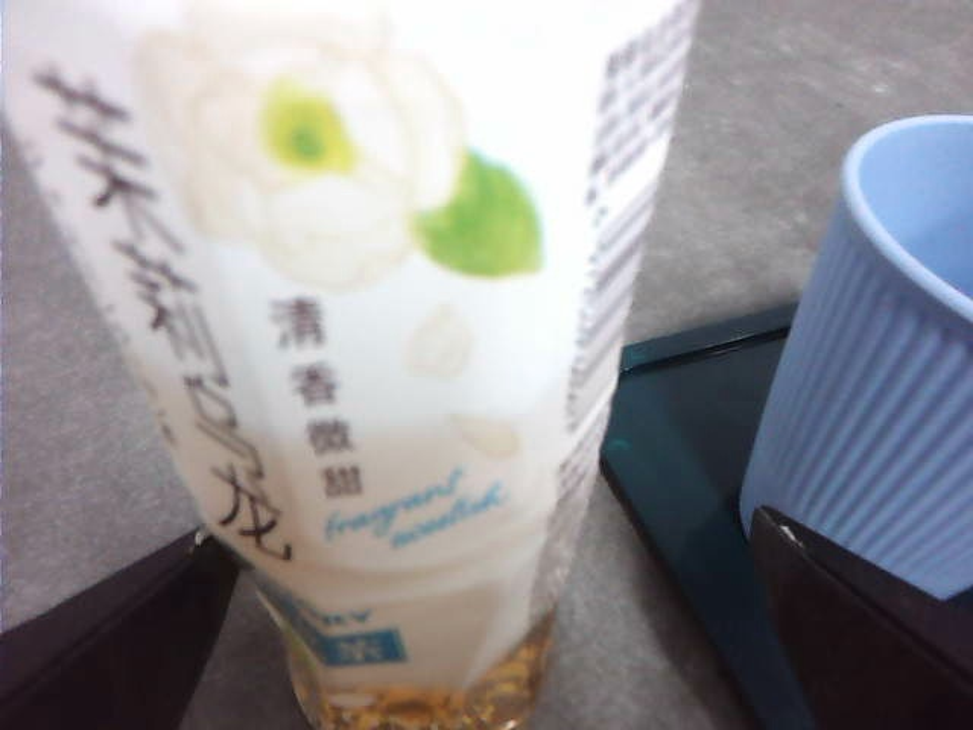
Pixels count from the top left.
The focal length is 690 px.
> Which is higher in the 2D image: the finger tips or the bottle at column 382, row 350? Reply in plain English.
The bottle at column 382, row 350 is higher in the 2D image.
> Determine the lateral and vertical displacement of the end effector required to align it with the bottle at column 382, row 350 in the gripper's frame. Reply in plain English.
You'd go 0.011 m left and 0.051 m up.
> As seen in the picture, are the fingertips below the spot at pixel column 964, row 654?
No.
